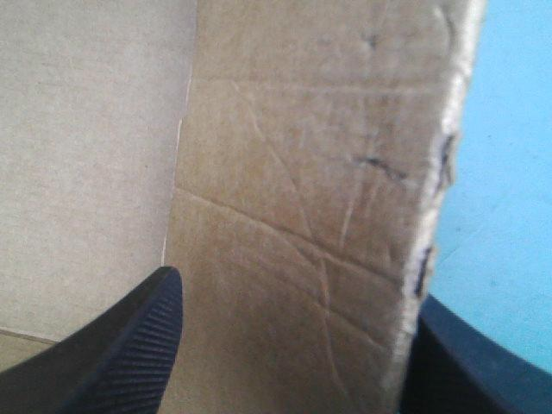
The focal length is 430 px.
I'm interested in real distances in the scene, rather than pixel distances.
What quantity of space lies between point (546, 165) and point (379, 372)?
0.139 metres

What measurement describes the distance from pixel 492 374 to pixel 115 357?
0.211 feet

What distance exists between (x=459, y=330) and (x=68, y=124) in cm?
18.7

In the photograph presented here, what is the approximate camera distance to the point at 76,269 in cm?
21.2

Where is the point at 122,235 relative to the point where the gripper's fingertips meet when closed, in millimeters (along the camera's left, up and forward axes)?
(75, 9, 84)

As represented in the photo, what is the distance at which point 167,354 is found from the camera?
109 millimetres

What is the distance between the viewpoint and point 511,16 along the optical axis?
175 mm

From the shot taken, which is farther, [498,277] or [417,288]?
[498,277]

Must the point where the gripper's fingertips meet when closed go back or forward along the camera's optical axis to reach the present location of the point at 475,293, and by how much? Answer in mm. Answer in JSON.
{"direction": "forward", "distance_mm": 69}

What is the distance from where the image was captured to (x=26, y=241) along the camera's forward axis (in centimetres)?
21.3

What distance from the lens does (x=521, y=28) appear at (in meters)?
0.175

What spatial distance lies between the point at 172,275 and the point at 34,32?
15.5 centimetres

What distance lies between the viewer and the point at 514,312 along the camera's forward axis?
0.623 ft

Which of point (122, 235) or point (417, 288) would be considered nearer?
point (417, 288)

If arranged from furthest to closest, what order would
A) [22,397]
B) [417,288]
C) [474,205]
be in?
1. [474,205]
2. [417,288]
3. [22,397]

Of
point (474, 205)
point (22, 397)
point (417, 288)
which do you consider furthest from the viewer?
point (474, 205)

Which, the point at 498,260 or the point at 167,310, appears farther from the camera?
the point at 498,260

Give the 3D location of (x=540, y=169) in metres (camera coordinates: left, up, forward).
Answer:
(-0.112, 0.007, 0.181)

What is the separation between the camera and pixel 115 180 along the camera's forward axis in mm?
204

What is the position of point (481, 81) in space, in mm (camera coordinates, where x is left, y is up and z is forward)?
(-87, 44, 180)

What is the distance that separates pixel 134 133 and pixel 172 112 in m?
0.021

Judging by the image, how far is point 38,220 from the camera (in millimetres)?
211

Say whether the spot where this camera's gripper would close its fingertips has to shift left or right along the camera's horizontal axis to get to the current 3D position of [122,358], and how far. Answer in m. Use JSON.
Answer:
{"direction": "left", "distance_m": 0.030}

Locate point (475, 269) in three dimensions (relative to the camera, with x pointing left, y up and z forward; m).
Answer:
(-0.089, -0.037, 0.190)

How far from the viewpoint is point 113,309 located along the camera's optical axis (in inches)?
3.66

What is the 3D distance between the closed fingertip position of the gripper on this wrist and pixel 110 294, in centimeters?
12.3

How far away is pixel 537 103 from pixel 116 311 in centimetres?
17.8
